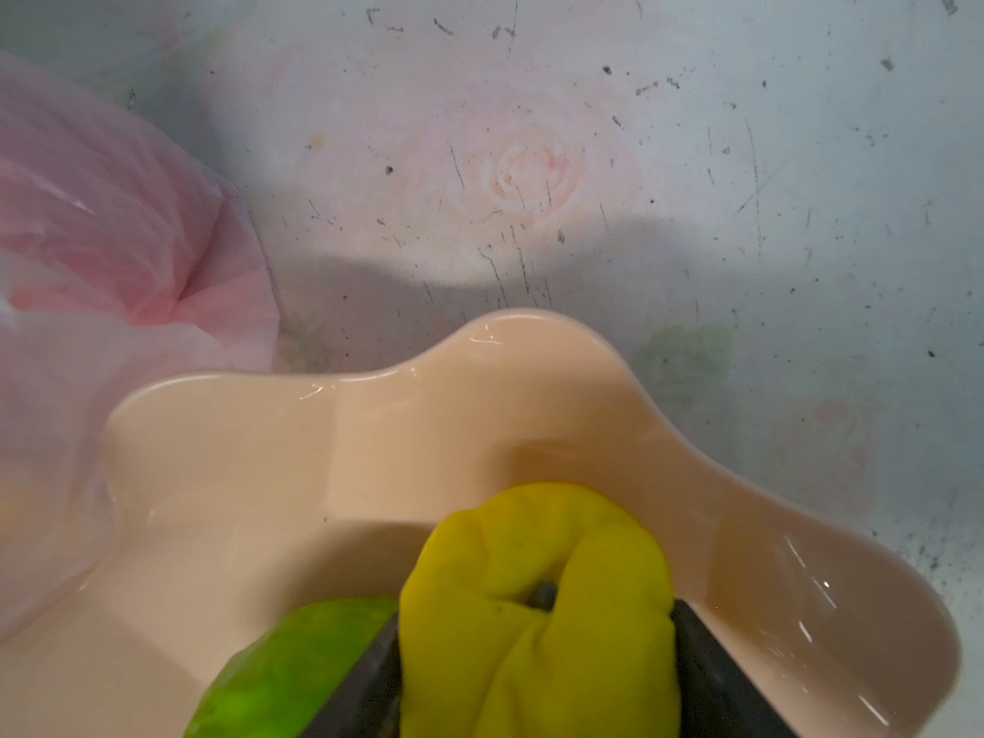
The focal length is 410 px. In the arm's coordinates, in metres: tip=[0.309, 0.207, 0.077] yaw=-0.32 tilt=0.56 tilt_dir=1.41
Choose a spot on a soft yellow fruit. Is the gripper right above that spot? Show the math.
Soft yellow fruit: at (529, 543)
Going straight down, the gripper lands at: (530, 622)
Offset right in the picture ≈ 0.000 m
Offset up in the picture ≈ 0.019 m
Picture right, in the arm's axes = (cos(yaw), sin(yaw)) = (cos(-0.32), sin(-0.32)) = (0.949, -0.315)
Picture up, in the arm's axes = (-sin(yaw), cos(yaw)) = (0.315, 0.949)
Move = offset right × picture right + offset up × picture up = 0.000 × (0.949, -0.315) + 0.019 × (0.315, 0.949) = (0.006, 0.018) m
Goal = tip + move = (0.309, 0.207) + (0.006, 0.018) = (0.315, 0.225) m
Distance to move = √(0.006² + 0.018²) = 0.019 m
Lined up (within 0.02 m)? 0.019 < 0.02, so yes
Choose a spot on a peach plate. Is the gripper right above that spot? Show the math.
Peach plate: at (318, 478)
Going straight down, the gripper lands at: (530, 622)
Offset right in the picture ≈ -0.067 m
Offset up in the picture ≈ 0.027 m
Picture right, in the arm's axes = (cos(yaw), sin(yaw)) = (cos(-0.32), sin(-0.32)) = (0.949, -0.315)
Picture up, in the arm's axes = (-sin(yaw), cos(yaw)) = (0.315, 0.949)
Move = offset right × picture right + offset up × picture up = -0.067 × (0.949, -0.315) + 0.027 × (0.315, 0.949) = (-0.055, 0.047) m
Goal = tip + move = (0.309, 0.207) + (-0.055, 0.047) = (0.254, 0.254) m
Distance to move = √((-0.055)² + 0.047²) = 0.072 m
Lined up (within 0.02 m)? 0.072 ≥ 0.02, so no
